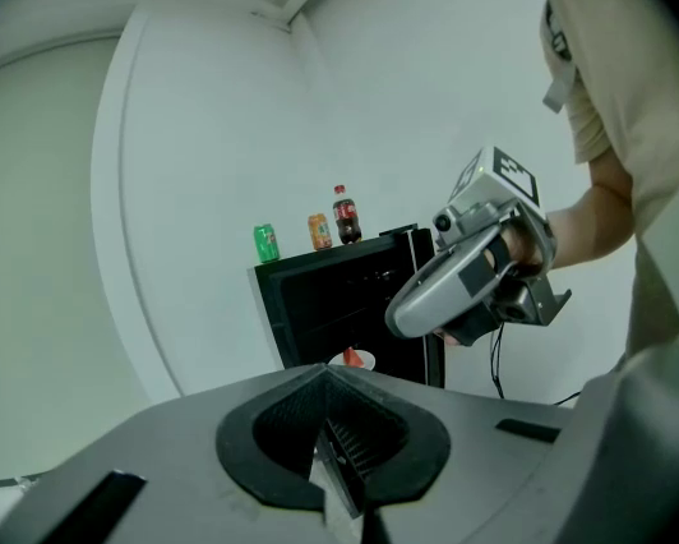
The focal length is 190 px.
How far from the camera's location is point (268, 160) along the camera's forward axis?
27.30 inches

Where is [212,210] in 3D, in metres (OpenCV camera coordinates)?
(-0.416, -0.209, 0.543)

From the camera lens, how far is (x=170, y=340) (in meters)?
0.430

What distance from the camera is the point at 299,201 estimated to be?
2.603 feet

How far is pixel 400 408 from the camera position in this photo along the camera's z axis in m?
0.063

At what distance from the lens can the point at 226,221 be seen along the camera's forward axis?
577 millimetres

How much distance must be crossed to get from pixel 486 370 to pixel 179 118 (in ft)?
5.135

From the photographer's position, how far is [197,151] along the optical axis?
495 millimetres

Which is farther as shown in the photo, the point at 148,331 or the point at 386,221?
the point at 386,221

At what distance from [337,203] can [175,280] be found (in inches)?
20.59

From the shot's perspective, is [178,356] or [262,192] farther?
[262,192]

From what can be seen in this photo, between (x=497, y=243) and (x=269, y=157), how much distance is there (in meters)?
0.837

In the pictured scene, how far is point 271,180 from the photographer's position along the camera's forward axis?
2.302ft

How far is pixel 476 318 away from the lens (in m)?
0.156

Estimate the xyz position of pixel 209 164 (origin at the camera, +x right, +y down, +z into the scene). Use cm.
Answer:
(-44.0, -37.9, 53.1)

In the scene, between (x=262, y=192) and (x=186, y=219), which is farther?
(x=262, y=192)

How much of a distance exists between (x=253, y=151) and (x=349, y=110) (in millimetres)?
552
